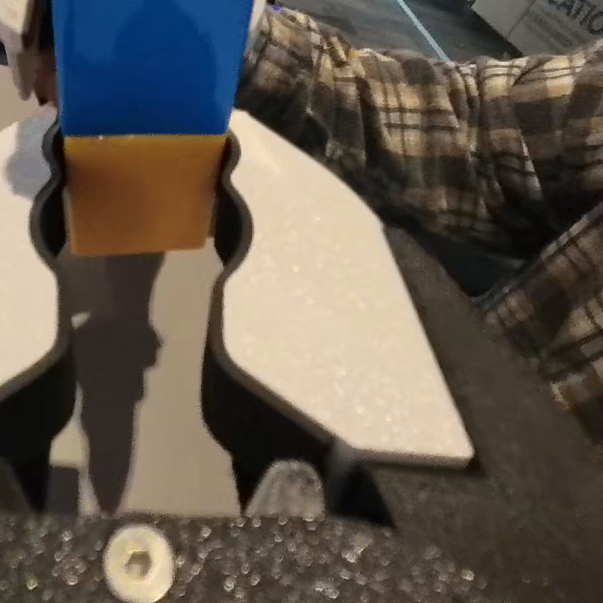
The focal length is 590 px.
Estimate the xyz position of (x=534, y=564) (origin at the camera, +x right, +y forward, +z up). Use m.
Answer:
(0.019, 0.068, -0.022)

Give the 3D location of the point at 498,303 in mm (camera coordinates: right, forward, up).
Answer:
(139, 509, 11)

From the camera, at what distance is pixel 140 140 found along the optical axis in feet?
0.340

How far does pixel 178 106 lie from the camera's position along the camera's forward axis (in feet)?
0.327

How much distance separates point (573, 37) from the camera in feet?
8.952

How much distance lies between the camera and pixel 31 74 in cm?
18.3

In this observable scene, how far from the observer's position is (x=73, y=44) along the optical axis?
0.084m

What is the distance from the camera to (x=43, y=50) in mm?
171

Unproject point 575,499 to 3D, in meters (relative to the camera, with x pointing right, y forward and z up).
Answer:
(0.025, 0.074, -0.017)

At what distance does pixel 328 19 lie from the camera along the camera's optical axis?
110.00 inches

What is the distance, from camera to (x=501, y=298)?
0.508m

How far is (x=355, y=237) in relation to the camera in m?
0.097
